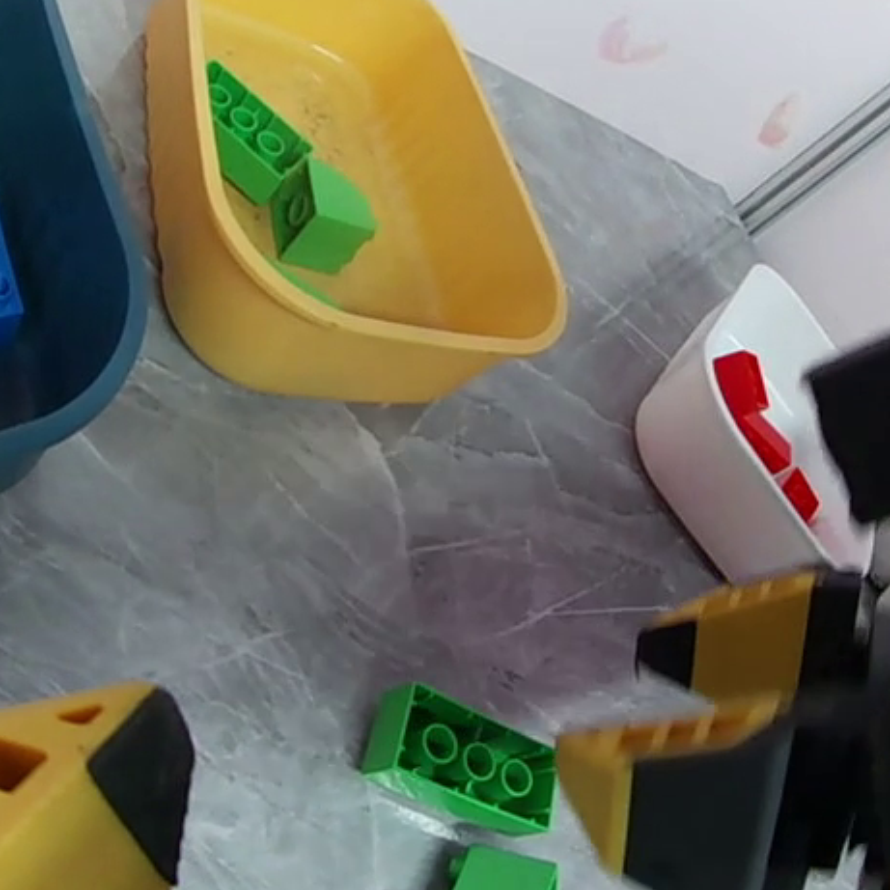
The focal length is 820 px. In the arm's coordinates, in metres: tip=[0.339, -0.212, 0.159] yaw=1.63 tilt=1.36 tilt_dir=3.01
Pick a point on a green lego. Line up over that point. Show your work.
Green lego: pixel (433, 751)
Going straight down, the gripper lands at: (157, 821)
Offset right in the picture ≈ 0.081 m
Offset up in the picture ≈ 0.044 m
Picture right, in the arm's axes = (cos(yaw), sin(yaw)) = (cos(1.63), sin(1.63)) = (-0.059, 0.998)
Picture up, in the arm's axes = (-sin(yaw), cos(yaw)) = (-0.998, -0.059)
Move = offset right * picture right + offset up * picture up = 0.081 * (-0.059, 0.998) + 0.044 * (-0.998, -0.059) = (-0.049, 0.078) m
Goal = tip + move = (0.339, -0.212) + (-0.049, 0.078) = (0.290, -0.134) m
Length of the move = sqrt((-0.049)^2 + 0.078^2) = 0.092 m
Lined up before moving (within 0.02 m)? 0.092 >= 0.02, so no
